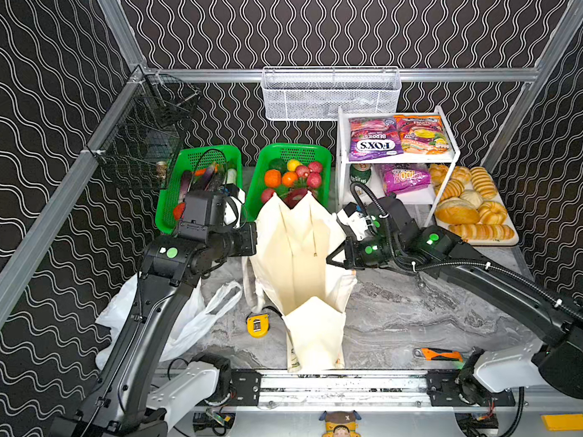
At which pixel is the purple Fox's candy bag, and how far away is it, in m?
(368, 137), 0.794 m
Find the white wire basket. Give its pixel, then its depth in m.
(301, 93), 1.037 m
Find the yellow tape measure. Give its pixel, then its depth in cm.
(258, 325), 83.9 cm
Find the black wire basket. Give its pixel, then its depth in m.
(140, 145), 0.953 m
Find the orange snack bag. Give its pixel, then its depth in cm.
(425, 135), 79.5 cm
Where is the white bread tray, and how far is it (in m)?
(511, 242), 1.013 m
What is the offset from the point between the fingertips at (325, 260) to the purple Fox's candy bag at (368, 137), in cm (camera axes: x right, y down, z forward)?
11.0, -29.8, 7.5
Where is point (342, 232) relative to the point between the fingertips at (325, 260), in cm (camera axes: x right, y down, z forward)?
3.7, -6.5, -0.9
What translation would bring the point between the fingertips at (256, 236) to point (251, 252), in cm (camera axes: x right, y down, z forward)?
1.0, 2.0, -10.7
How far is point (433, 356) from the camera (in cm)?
80.1
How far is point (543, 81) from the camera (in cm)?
94.2
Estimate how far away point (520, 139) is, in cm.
105.8
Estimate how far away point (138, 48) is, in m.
0.893
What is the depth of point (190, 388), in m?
0.555
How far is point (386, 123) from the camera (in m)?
0.825
